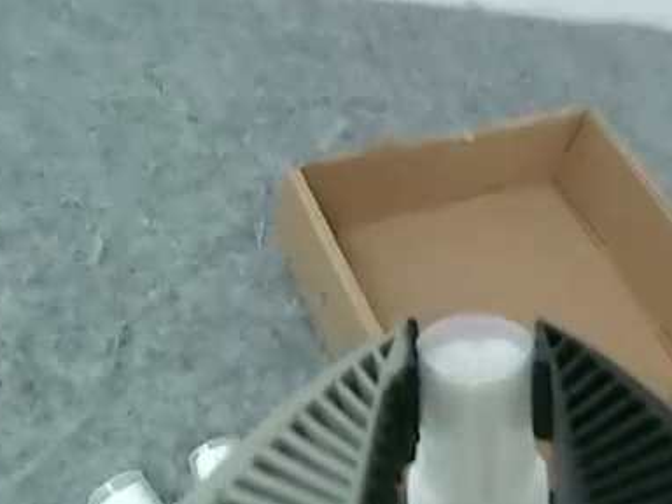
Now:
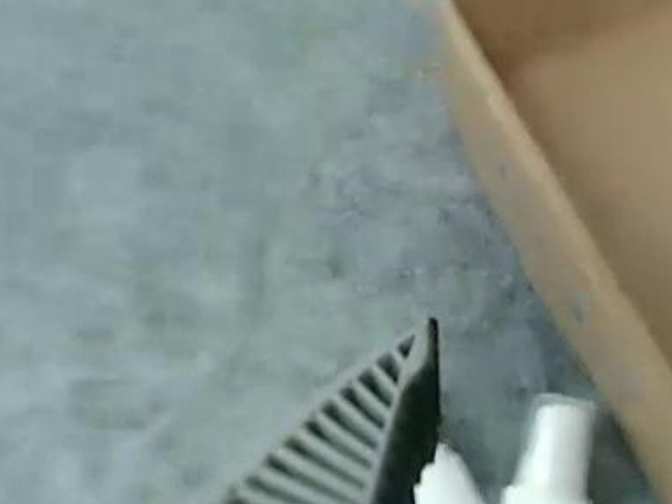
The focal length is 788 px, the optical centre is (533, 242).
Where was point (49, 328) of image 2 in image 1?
out of view
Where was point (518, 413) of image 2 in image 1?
hidden
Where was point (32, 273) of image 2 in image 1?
out of view
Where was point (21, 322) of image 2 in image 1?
out of view
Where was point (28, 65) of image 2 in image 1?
out of view
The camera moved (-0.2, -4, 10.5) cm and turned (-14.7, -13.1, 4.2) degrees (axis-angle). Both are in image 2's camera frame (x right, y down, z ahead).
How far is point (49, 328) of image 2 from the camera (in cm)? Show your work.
Match in image 1: out of view, so can't triangulate
Depth by eye ~ 24.3 cm
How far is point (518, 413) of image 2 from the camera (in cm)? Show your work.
Match in image 1: hidden, so can't triangulate
Depth by eye ~ 24.2 cm
